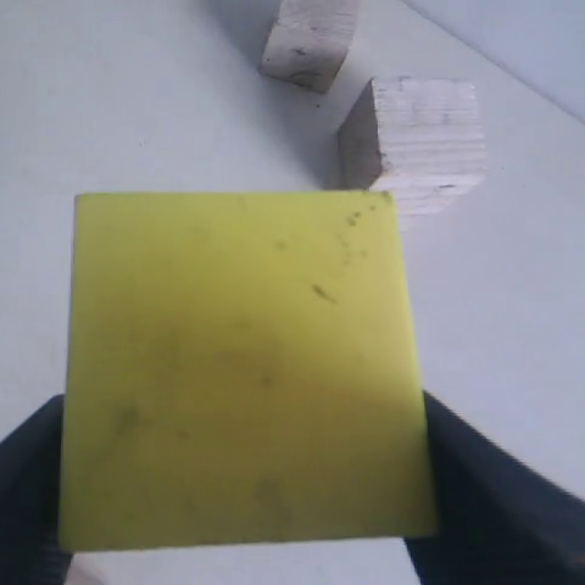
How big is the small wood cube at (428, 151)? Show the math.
Actual size ≈ 6.8 cm
Edges: (340, 156), (485, 149)
Apparent size = √((485 - 340)² + (156 - 149)²) = 145 px
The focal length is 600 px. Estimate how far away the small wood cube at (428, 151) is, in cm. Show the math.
Depth = focal length · actual size / apparent size = 600 · 6.8 / 145 = 28.1 cm
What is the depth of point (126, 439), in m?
0.094
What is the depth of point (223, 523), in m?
0.072
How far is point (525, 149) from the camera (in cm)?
33.1
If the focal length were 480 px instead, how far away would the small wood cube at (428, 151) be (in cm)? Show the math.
Depth = focal length · actual size / apparent size = 480 · 6.8 / 145 = 22.5 cm
